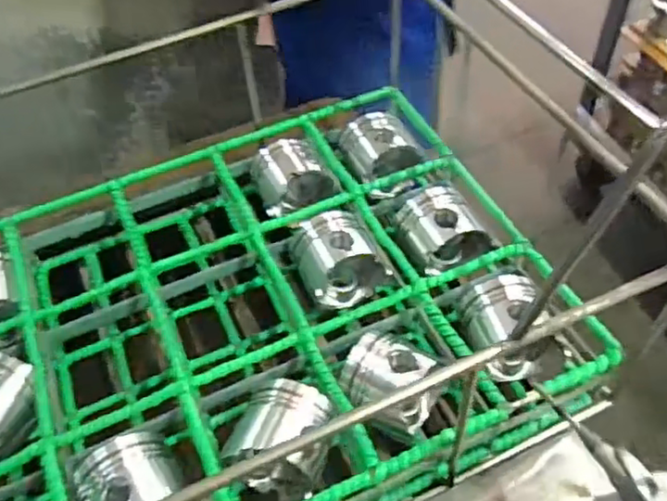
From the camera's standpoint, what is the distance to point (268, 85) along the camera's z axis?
1084 mm

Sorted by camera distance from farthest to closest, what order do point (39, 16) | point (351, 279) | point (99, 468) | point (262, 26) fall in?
point (39, 16), point (262, 26), point (351, 279), point (99, 468)

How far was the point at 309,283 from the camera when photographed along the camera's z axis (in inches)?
28.86

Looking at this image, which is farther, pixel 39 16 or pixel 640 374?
pixel 640 374

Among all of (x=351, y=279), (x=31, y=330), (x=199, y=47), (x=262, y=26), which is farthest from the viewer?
(x=199, y=47)

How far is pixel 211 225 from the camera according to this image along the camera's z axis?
0.876 meters

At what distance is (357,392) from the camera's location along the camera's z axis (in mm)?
617

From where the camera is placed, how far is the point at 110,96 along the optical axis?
1.352 m

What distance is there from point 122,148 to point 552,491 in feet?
3.855

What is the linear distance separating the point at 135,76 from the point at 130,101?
0.192ft

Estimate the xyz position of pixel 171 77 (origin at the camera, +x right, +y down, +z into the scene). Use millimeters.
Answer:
(-351, -375, 1367)

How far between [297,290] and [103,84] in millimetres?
824

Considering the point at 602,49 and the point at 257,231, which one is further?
the point at 602,49

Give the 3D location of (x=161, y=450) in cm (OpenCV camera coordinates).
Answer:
(-16.4, 19.0, 60.0)

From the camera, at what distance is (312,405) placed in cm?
61.3

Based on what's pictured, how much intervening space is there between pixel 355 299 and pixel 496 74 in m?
1.378

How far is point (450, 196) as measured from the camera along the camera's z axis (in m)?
0.761

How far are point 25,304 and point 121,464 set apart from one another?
218mm

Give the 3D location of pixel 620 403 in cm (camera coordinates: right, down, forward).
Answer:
(64.8, 34.4, 142.3)

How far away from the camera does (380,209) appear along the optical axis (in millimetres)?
824

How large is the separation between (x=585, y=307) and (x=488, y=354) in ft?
0.276

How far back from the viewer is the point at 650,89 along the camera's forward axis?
1.457m
